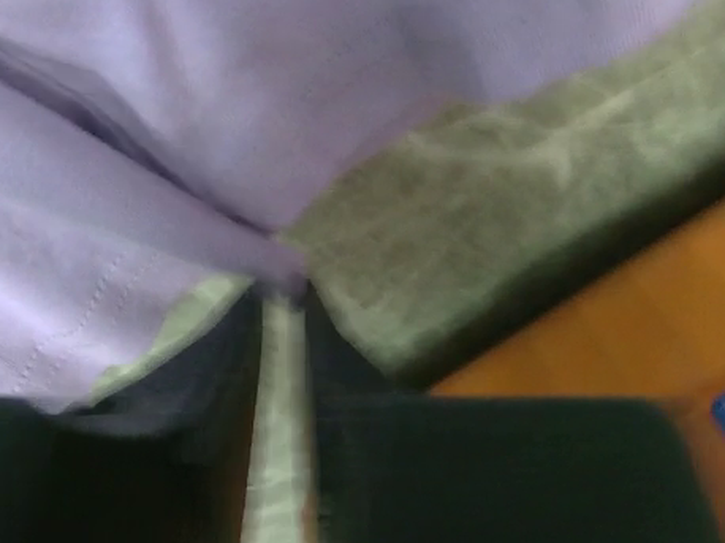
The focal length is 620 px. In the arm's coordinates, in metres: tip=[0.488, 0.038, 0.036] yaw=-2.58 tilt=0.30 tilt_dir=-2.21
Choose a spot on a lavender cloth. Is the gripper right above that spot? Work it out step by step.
Lavender cloth: at (86, 60)
Spot straight below the gripper: (274, 268)
Gap right in the image ≈ -0.031 m
Gap up in the image ≈ 0.060 m
Image right, in the arm's axes = (cos(yaw), sin(yaw)) = (cos(-2.58), sin(-2.58)) = (-0.846, -0.533)
Image up, in the arm's axes = (-sin(yaw), cos(yaw)) = (0.533, -0.846)
Move = gap right × image right + gap up × image up = -0.031 × (-0.846, -0.533) + 0.060 × (0.533, -0.846) = (0.058, -0.034) m
Target = tip + move = (0.488, 0.038) + (0.058, -0.034) = (0.546, 0.004) m
Length of the move = √(0.058² + (-0.034)²) = 0.067 m
Lined up (within 0.02 m)? 0.067 ≥ 0.02, so no
